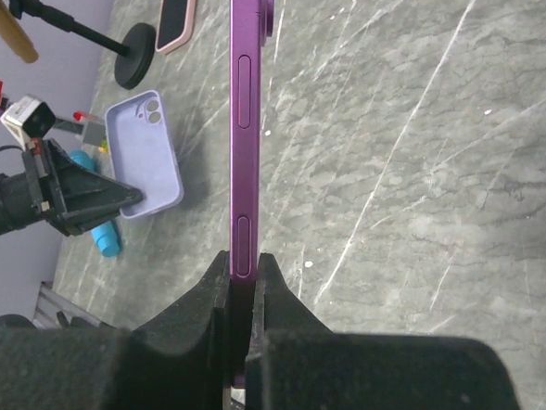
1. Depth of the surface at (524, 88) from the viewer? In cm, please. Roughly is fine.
Roughly 25 cm
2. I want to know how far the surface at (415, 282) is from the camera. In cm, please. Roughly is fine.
Roughly 27 cm
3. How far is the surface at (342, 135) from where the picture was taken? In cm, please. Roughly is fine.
Roughly 34 cm
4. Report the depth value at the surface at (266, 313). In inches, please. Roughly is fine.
Roughly 3 in
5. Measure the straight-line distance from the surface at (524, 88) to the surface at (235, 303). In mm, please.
Roughly 246 mm
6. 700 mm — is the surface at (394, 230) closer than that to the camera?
Yep
